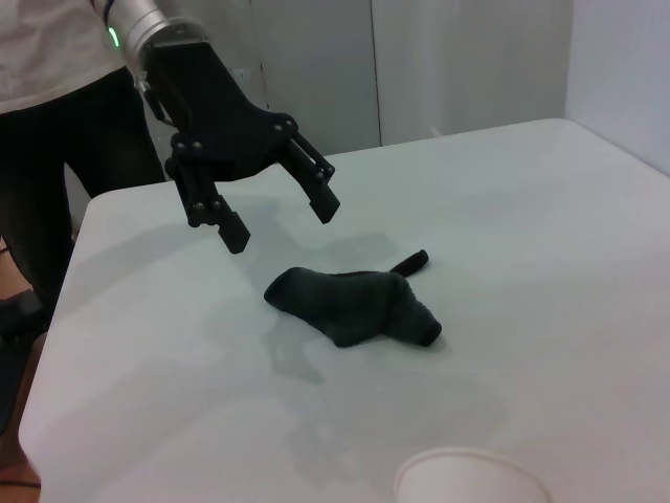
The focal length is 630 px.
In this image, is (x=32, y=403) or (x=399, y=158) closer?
(x=32, y=403)

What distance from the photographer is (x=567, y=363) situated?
0.422 m

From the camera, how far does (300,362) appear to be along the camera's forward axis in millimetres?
445

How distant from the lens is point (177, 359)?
459mm

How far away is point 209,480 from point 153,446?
0.161 ft

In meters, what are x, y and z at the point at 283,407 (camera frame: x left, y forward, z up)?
(0.038, 0.409, -0.099)

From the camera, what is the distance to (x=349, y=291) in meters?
0.456

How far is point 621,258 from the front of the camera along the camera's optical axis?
522mm

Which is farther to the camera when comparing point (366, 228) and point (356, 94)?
point (356, 94)

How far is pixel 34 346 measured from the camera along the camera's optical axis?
1.494 meters

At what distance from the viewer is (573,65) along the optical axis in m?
0.760

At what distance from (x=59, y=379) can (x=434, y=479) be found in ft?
0.895

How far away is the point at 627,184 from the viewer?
0.629 meters

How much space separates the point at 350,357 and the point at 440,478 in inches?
4.55

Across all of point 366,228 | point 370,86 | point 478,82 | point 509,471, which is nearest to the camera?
point 509,471

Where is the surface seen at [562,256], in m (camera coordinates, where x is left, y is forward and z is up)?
(-0.184, 0.531, -0.002)

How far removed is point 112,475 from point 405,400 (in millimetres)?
181

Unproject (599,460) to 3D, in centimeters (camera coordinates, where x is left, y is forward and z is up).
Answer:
(-14.2, 35.4, -11.4)

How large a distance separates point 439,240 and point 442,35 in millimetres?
833

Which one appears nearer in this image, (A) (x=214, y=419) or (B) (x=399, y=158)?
(A) (x=214, y=419)

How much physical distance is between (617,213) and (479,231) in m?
0.127

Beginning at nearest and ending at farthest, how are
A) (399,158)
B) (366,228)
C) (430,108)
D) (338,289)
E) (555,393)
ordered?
1. (555,393)
2. (338,289)
3. (366,228)
4. (399,158)
5. (430,108)

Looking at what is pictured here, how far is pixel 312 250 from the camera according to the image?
1.886ft
